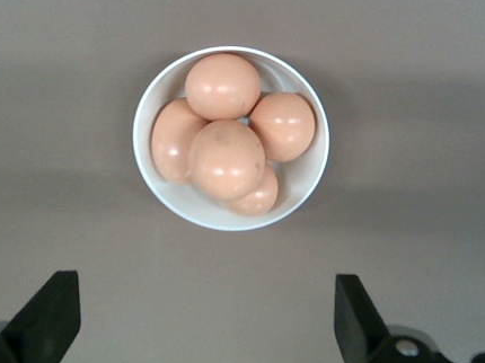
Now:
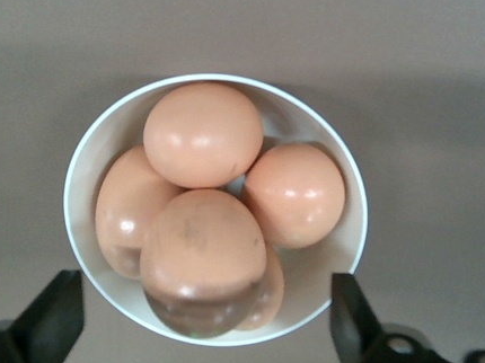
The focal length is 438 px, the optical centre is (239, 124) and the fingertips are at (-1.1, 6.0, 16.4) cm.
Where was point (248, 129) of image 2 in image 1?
[252, 83]
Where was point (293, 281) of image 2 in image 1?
[283, 185]
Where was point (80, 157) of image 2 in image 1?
[144, 103]
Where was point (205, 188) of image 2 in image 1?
[225, 119]
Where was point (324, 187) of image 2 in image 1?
[300, 118]
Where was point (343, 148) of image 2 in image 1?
[313, 93]
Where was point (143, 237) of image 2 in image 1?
[185, 155]
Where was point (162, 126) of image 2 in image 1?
[198, 80]
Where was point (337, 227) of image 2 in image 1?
[311, 147]
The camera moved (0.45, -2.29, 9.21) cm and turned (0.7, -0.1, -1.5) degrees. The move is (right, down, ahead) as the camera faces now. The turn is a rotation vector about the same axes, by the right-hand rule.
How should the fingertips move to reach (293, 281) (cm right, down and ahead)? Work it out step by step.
Same point in image 1: (283, 185)
Lens distortion: small
Without the rotation = (283, 185) rotated by (-0.7, 0.1, 1.5) degrees = (282, 192)
Shift in y = 192 - 281 = -89 px
Pixels from centre = 192 - 124 = 68 px
Depth = (focal length * move down - pixels from centre * move ahead) / shift = (438 * (-2.29) - 68 * 9.21) / (-89) = (-1003.02 - 626.28) / (-89) = -1629.3 / (-89) = 18.3 cm
Right of the camera = (x - centre x) * depth / focal length = (293 - 239) * 18.3 / 438 = 2.3 cm
Down from the camera = (y - centre y) * depth / focal length = (281 - 124) * 18.3 / 438 = 6.6 cm
Offset = (right, down, depth) - fingertips = (2.3, 6.6, 18.3) - (-1.1, 6.0, 16.4) = (3.4, 0.6, 1.9) cm
Between the fingers? no
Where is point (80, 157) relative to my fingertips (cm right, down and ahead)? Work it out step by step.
Same point in image 1: (144, 103)
Lens distortion: small
Without the rotation = (144, 103) rotated by (-0.7, 0.1, 1.5) degrees = (145, 106)
Shift in x = 145 - 80 = 65 px
Pixels from centre = 145 - 239 = -94 px
Depth = (focal length * move right - pixels from centre * move ahead) / shift = (438 * 0.45 - (-94) * 9.21) / 65 = (197.1 - (-865.74)) / 65 = 1062.84 / 65 = 16.4 cm
Right of the camera = (x - centre x) * depth / focal length = (80 - 239) * 16.4 / 438 = -6.0 cm
Down from the camera = (y - centre y) * depth / focal length = (157 - 124) * 16.4 / 438 = 1.2 cm
Offset = (right, down, depth) - fingertips = (-6.0, 1.2, 16.4) - (-1.1, 6.0, 16.4) = (-4.9, -4.8, 0.0) cm
Between the fingers? no
